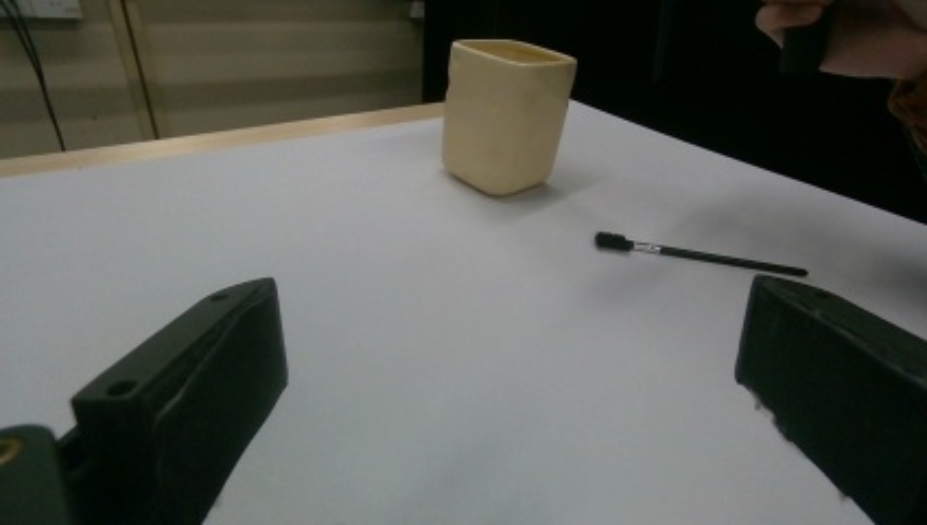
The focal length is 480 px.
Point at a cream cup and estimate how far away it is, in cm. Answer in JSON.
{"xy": [506, 117], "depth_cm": 35.9}
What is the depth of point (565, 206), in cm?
40.6
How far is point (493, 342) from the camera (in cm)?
25.7
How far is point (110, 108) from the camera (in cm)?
123.7
